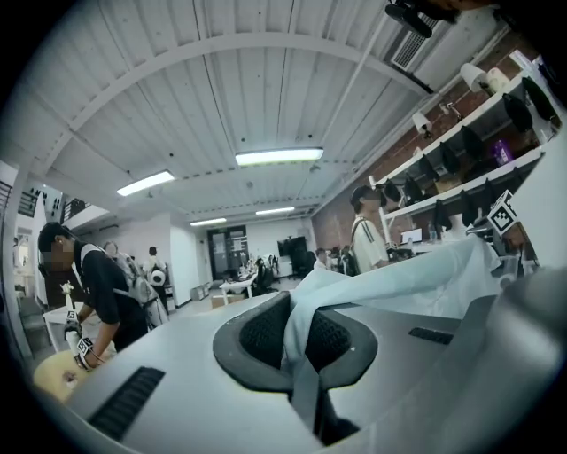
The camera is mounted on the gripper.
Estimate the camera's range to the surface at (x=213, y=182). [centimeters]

254.6 cm or so.

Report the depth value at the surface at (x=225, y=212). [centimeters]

It's roughly 414.0 cm from the lens.

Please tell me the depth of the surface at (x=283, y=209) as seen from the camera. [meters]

Around 4.012 m.

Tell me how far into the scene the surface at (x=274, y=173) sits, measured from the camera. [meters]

Roughly 2.715 m.

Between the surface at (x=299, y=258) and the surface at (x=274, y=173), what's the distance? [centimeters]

Straight line: 305.0 cm.

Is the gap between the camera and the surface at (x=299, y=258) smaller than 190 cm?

no

